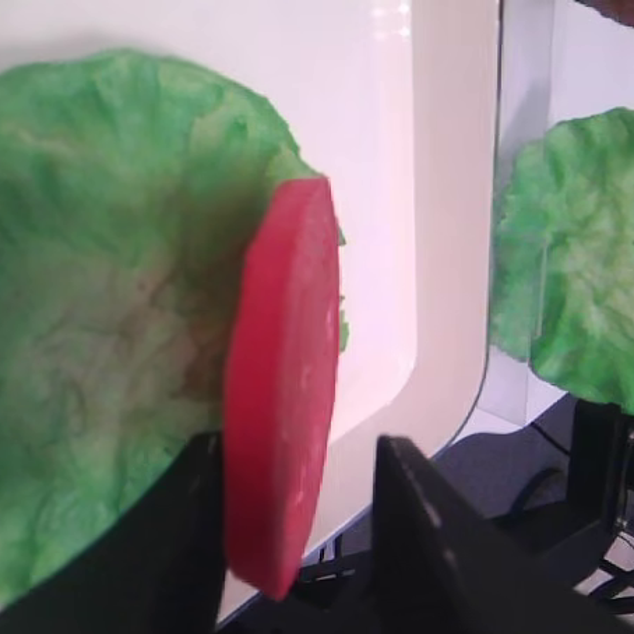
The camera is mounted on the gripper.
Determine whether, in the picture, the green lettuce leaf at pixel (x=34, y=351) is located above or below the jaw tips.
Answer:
above
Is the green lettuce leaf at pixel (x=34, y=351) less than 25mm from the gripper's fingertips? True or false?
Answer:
false
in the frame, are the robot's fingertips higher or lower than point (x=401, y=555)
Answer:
higher
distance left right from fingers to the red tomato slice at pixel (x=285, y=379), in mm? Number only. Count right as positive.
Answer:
-3
